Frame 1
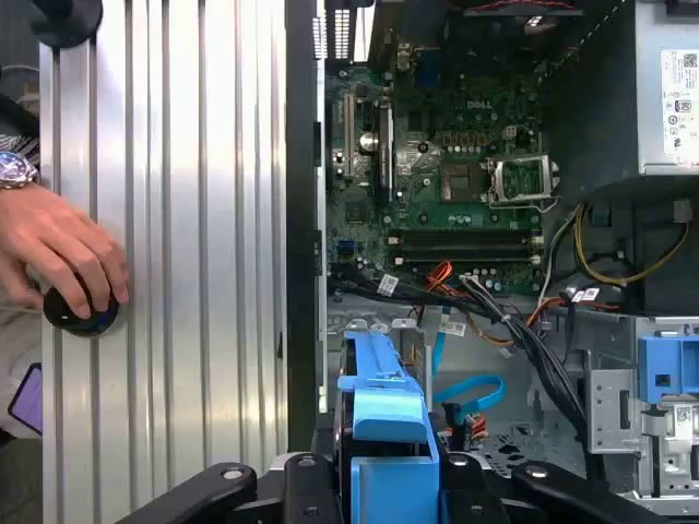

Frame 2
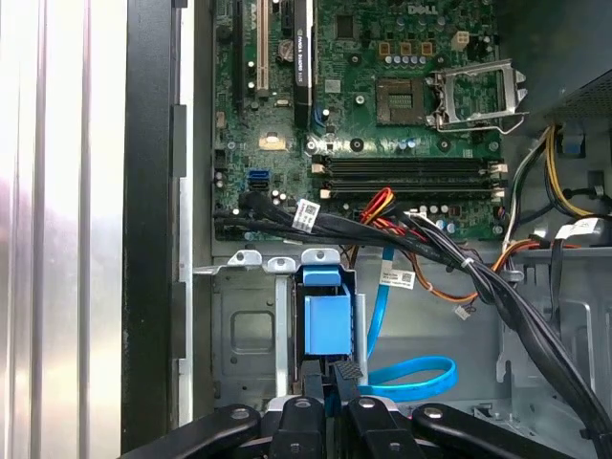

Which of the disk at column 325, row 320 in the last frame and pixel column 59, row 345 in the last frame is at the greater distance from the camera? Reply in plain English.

From the camera's viewpoint, the farther of the disk at column 325, row 320 in the last frame and pixel column 59, row 345 in the last frame is pixel column 59, row 345 in the last frame.

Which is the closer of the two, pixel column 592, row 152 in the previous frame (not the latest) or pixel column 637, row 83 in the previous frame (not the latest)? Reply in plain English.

For pixel column 592, row 152 in the previous frame (not the latest) versus pixel column 637, row 83 in the previous frame (not the latest), closer to the camera is pixel column 637, row 83 in the previous frame (not the latest).

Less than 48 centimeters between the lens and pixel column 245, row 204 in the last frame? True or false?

true

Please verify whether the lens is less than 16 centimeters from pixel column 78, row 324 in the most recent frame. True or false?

false

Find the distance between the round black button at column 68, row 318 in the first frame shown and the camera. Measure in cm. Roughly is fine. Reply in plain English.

The round black button at column 68, row 318 in the first frame shown lies at roughly 42 centimeters from the camera.

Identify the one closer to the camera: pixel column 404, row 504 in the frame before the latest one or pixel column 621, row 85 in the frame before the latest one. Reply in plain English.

The nearer to the camera, of pixel column 404, row 504 in the frame before the latest one and pixel column 621, row 85 in the frame before the latest one, is pixel column 404, row 504 in the frame before the latest one.

